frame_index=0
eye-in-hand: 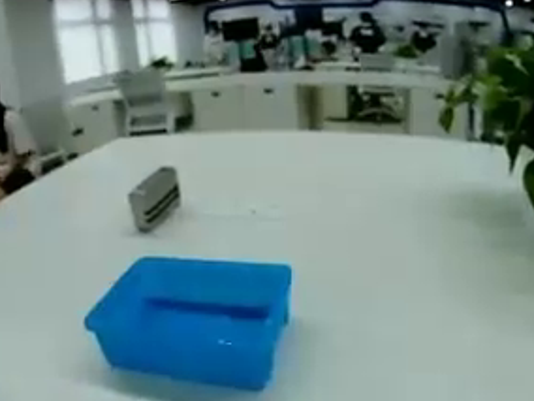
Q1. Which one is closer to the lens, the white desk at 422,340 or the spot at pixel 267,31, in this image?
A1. white desk at 422,340

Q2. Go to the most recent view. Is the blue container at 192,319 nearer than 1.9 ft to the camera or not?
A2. yes

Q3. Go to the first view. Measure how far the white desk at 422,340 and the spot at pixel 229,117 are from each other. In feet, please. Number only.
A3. 8.7

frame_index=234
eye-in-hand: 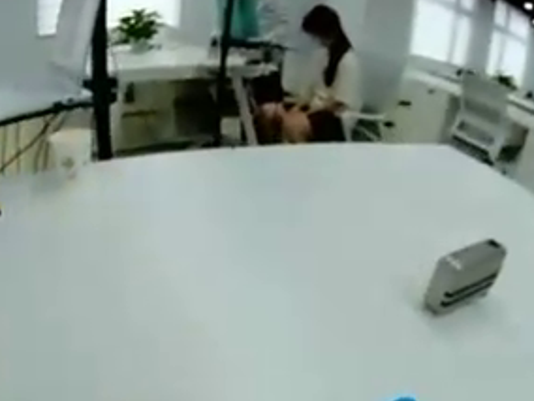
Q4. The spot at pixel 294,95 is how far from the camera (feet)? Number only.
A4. 8.2

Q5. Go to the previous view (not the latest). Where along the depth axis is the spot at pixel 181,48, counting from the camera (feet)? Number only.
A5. 18.8

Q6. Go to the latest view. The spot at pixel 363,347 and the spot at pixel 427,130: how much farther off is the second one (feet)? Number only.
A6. 8.7

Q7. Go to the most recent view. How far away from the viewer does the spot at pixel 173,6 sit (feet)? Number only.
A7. 12.6

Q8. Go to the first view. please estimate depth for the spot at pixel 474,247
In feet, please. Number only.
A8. 1.6

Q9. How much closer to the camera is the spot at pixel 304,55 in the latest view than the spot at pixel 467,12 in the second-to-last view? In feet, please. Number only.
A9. 7.7

